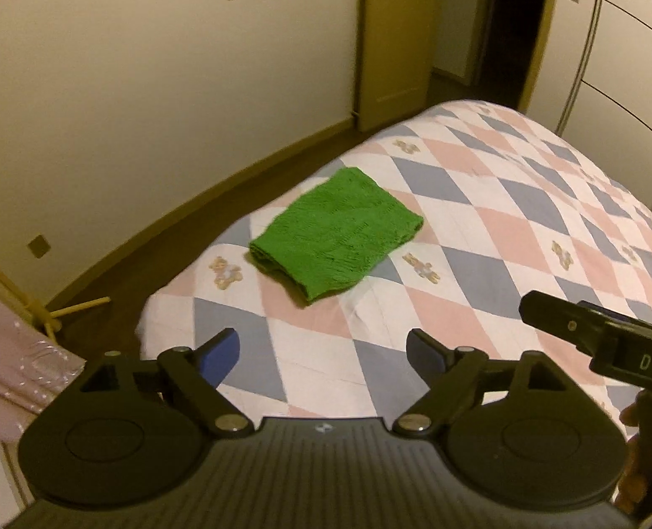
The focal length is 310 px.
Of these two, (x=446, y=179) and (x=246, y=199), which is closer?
(x=446, y=179)

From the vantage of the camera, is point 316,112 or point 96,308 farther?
point 316,112

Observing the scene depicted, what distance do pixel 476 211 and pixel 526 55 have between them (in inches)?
125.28

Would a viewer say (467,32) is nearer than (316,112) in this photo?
No

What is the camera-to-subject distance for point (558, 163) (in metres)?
0.822

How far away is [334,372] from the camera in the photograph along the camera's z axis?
0.427 meters

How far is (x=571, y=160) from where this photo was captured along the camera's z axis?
2.791ft

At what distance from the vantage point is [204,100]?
1.116m

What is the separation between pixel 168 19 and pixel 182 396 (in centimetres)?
126.6

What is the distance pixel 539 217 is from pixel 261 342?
673 millimetres

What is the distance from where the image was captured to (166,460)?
4.5 centimetres

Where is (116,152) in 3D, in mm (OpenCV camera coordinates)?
(-816, -431, 961)

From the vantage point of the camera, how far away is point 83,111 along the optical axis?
74.9 cm

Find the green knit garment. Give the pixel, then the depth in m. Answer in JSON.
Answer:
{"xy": [336, 235], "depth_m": 0.531}

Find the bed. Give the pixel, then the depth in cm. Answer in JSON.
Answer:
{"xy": [518, 250], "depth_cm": 58.0}

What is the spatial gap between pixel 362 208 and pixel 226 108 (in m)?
1.015

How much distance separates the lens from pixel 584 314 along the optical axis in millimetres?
99

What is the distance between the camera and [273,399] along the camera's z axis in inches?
15.13

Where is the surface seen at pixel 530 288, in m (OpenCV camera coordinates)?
(0.419, 0.051, 0.539)
